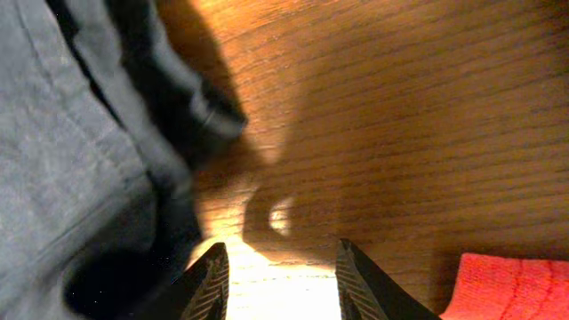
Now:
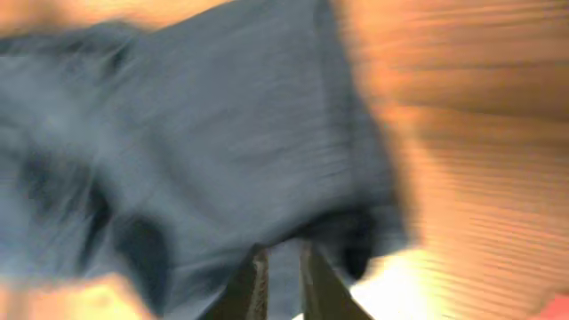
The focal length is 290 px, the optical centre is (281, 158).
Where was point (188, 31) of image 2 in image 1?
out of view
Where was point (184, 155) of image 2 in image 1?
out of view
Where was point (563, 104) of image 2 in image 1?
out of view
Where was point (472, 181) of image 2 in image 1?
[264, 109]
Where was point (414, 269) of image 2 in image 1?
[240, 289]
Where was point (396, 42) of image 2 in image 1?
out of view
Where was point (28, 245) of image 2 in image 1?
out of view
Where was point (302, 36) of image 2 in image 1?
out of view
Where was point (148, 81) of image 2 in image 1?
out of view
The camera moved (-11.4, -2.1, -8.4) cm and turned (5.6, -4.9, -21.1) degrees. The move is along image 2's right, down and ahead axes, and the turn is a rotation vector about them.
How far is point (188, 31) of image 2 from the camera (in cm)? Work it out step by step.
Same point in image 1: out of view, so can't triangulate
Estimated depth ≈ 28.7 cm
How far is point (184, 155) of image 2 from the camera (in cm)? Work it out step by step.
Same point in image 1: out of view, so can't triangulate
Estimated depth ≈ 27.7 cm
